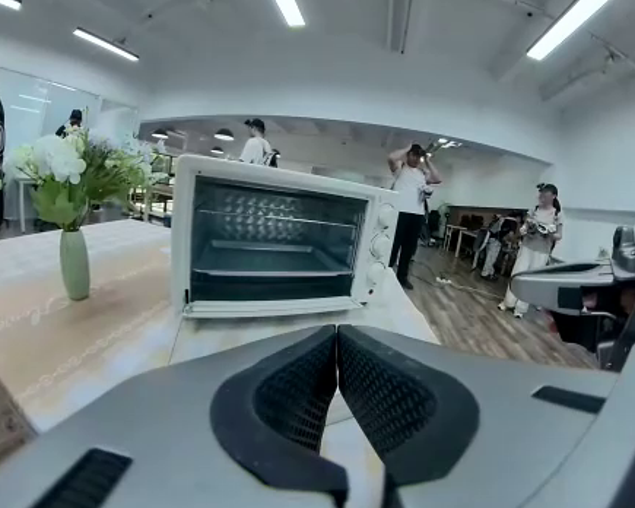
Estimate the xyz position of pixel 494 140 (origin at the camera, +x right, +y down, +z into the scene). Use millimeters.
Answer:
(3015, -1856, 2772)

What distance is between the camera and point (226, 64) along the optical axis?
10.285 ft

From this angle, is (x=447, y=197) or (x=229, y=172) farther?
(x=447, y=197)

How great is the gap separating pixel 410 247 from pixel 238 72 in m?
4.285

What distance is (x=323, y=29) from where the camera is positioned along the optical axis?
249.1 centimetres

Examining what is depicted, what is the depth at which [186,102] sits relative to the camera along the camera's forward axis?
11.713 feet

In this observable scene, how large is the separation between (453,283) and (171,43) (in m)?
7.129

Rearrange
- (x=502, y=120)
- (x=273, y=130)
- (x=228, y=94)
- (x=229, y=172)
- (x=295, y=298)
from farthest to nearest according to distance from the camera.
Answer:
(x=273, y=130) → (x=228, y=94) → (x=502, y=120) → (x=295, y=298) → (x=229, y=172)

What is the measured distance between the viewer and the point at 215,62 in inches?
123.54

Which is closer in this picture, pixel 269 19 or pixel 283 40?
pixel 269 19

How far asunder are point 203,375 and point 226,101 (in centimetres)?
474.4

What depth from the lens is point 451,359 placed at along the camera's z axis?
0.073m

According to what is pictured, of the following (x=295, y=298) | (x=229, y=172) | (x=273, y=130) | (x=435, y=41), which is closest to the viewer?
(x=229, y=172)

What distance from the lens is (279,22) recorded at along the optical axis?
8.020 ft

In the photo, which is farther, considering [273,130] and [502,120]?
[273,130]

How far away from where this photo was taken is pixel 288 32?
2.697 meters

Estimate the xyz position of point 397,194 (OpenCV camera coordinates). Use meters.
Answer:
(0.172, -0.124, 0.440)

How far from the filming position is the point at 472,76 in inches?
96.27

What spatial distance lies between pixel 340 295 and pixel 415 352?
40.8 centimetres

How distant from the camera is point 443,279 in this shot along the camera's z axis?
3429 mm

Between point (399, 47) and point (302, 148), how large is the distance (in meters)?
2.730

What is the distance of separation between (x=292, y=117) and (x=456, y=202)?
162.36 inches

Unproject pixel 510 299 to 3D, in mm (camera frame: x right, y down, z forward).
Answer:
(2496, 695, 2314)
